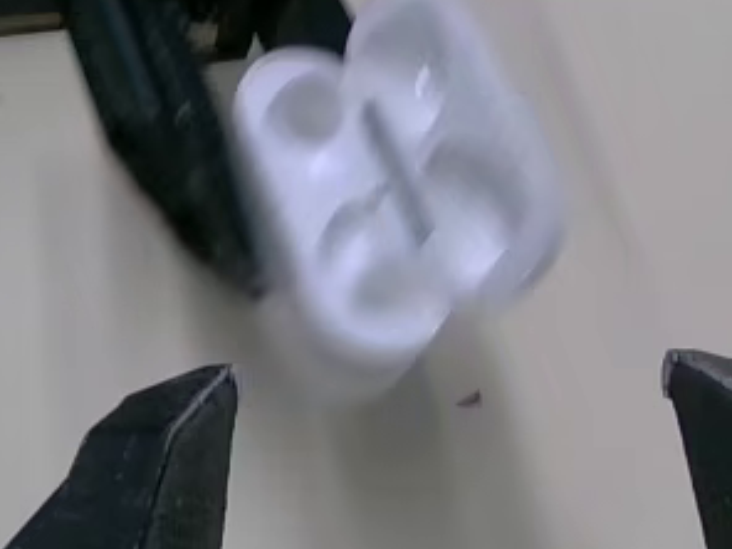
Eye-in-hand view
Which one is more distant from the lens: the surface at (x=587, y=92) or the open case located at (x=391, y=189)? Answer: I'd go with the surface at (x=587, y=92).
Is the surface at (x=110, y=70) or is the surface at (x=171, y=466) the farther one from the camera? Answer: Farther: the surface at (x=110, y=70)
Estimate the distance between the camera and the surface at (x=631, y=253). In cm, please. A rough figure will do. Answer: 26 cm from the camera.
what depth is the surface at (x=149, y=30) at
In cm, please. A rough figure will do. Answer: The depth is 16 cm.
